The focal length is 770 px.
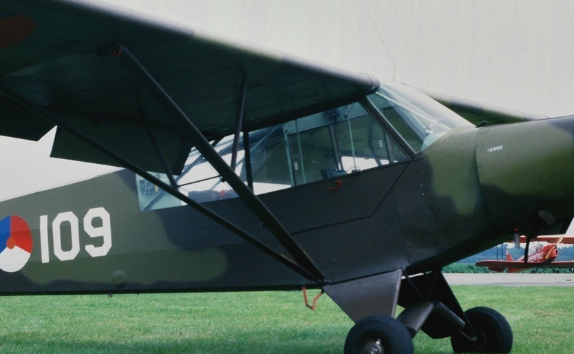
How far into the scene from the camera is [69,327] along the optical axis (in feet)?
32.5

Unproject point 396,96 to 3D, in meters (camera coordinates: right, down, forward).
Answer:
(0.94, -0.71, 6.96)

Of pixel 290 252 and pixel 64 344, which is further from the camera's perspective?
pixel 64 344

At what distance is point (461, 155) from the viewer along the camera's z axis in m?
6.40

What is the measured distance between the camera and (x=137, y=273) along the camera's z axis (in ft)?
25.1

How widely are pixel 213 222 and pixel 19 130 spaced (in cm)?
216

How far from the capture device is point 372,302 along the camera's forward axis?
641cm

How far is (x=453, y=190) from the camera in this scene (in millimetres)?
6395

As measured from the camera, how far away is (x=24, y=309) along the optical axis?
517 inches

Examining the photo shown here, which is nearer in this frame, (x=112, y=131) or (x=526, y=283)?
(x=112, y=131)

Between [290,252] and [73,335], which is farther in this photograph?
[73,335]

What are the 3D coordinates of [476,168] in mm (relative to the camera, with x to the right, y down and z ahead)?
(1467, -65, 6289)

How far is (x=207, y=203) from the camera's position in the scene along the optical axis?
7.42 metres

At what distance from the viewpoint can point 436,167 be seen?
649cm

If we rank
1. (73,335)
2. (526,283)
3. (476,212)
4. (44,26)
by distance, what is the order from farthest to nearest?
(526,283), (73,335), (476,212), (44,26)

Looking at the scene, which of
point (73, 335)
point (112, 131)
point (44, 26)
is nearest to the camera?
point (44, 26)

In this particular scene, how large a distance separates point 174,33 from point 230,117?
202 cm

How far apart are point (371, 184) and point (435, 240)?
2.29 ft

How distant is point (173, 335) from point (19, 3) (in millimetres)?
5102

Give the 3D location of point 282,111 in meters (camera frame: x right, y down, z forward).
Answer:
(-0.05, -0.62, 7.32)

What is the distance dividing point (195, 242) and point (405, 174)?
2.15 metres

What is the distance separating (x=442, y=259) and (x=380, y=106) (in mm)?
1420

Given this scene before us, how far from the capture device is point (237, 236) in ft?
23.8
